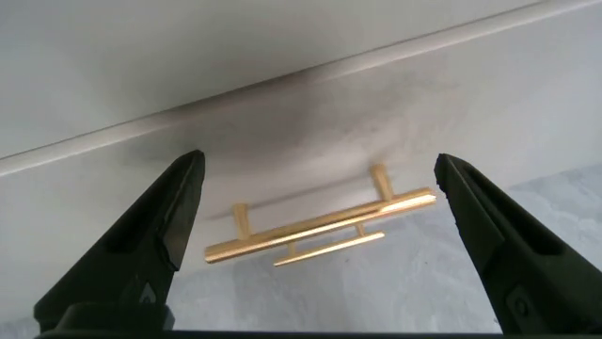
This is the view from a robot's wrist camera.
The z-distance from the camera to the spot at pixel (415, 281) is 584 mm.
The spot at pixel (314, 277) lies at roughly 616 mm from the camera.
The camera is separated from the spot at pixel (394, 313) by 573 mm.
The distance between the lens and the spot at pixel (446, 300) is 567 mm.
